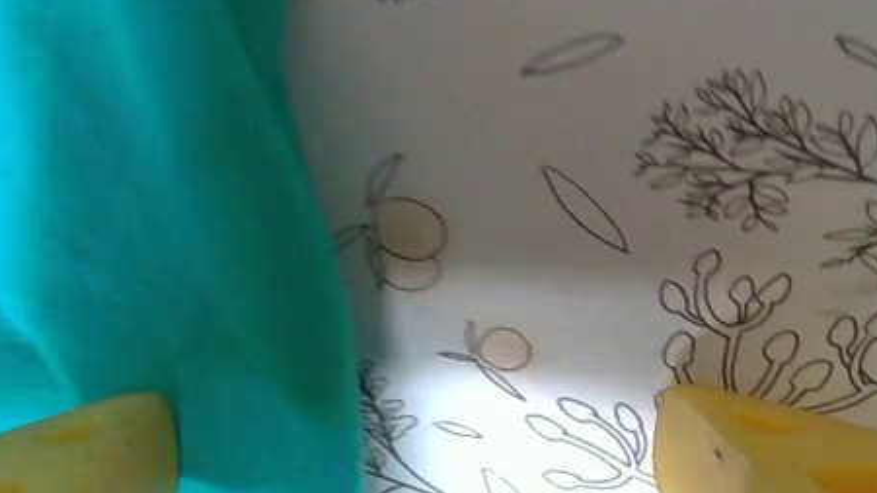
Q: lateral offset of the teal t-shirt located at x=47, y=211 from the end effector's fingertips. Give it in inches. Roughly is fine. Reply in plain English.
Seen from the wrist camera, the teal t-shirt located at x=47, y=211 is offset from the fingertips by 2 inches to the left.
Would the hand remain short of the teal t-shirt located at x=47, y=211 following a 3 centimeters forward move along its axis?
no
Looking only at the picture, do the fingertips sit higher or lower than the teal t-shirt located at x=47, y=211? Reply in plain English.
The fingertips are lower in the picture.
